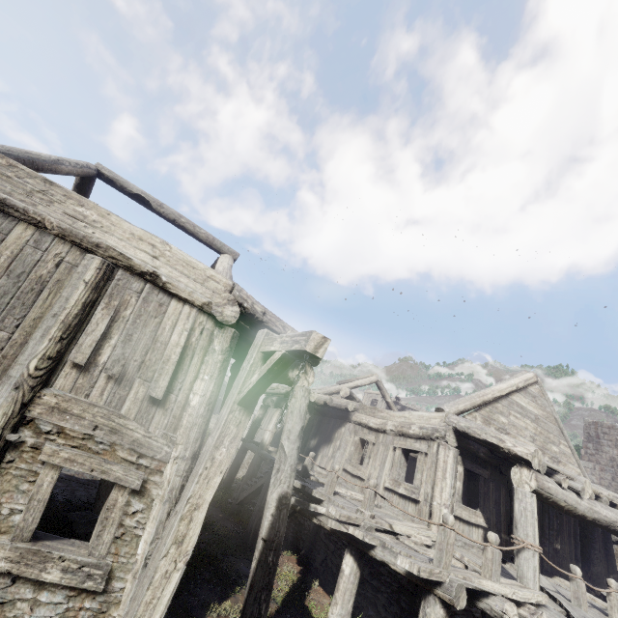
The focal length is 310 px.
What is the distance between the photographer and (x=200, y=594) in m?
6.66

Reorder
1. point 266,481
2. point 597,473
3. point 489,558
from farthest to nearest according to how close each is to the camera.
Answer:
point 597,473, point 266,481, point 489,558

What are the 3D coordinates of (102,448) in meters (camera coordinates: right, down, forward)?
(-3.05, 2.07, 4.58)

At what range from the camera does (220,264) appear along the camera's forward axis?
347 inches

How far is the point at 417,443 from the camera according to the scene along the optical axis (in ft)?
30.4

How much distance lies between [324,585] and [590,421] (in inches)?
909

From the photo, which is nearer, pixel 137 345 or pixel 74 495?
pixel 137 345

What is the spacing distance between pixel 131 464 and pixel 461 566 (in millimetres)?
7080

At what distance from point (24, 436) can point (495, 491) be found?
11279mm

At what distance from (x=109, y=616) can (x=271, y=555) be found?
7.88ft

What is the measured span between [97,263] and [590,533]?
17.5m

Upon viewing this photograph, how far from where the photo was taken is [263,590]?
17.3ft

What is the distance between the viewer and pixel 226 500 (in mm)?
13398

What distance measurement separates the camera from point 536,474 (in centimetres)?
674

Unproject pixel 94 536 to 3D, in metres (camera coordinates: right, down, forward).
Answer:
(-3.08, 3.26, 4.43)

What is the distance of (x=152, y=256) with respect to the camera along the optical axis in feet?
18.1

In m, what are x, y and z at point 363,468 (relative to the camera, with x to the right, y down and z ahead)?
(1.88, 5.51, 10.66)

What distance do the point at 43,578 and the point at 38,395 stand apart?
2301 millimetres

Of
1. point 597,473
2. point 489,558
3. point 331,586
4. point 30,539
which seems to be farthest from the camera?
point 597,473

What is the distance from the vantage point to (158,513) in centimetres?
470

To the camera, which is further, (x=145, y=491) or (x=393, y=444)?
(x=393, y=444)

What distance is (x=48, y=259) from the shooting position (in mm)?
4699

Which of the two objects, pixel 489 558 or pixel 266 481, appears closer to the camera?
pixel 489 558
